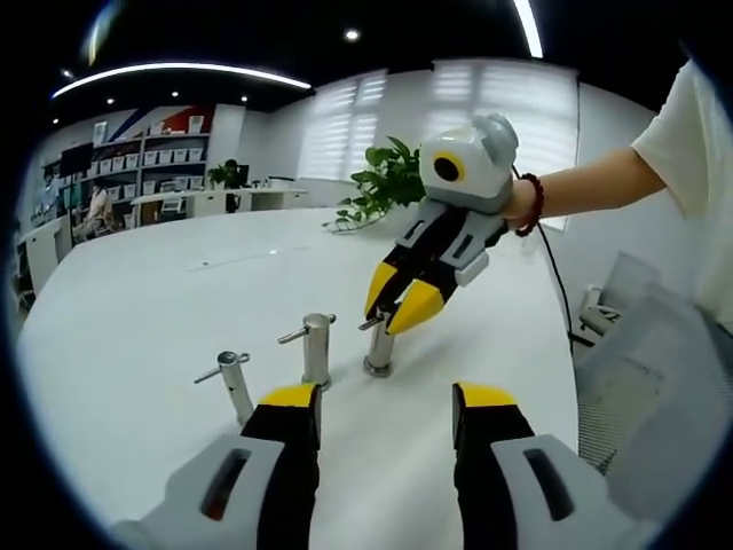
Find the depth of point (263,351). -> 20.8 centimeters
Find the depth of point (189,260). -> 36.5 centimeters
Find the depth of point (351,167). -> 317.5 centimeters
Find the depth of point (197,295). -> 26.8 centimeters
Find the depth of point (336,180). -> 339.0 centimeters
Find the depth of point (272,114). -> 434.9 centimeters
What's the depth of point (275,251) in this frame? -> 48.5 centimeters
